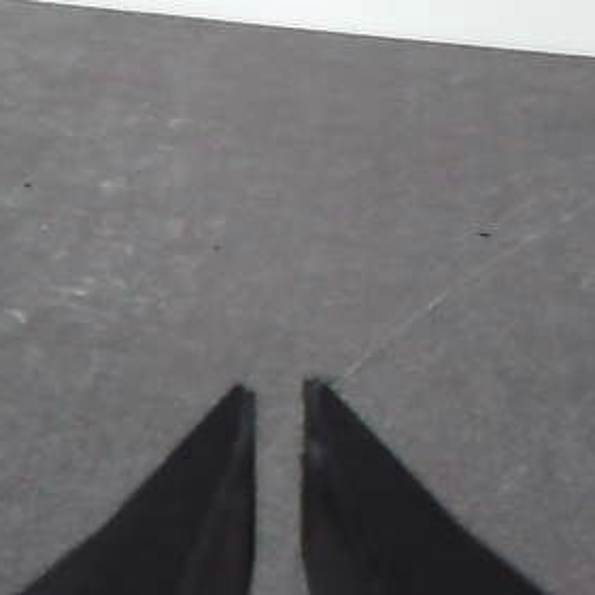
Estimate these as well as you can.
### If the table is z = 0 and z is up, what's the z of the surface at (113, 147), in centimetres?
Roughly 0.0 centimetres.

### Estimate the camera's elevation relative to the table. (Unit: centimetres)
Roughly 22.6 centimetres.

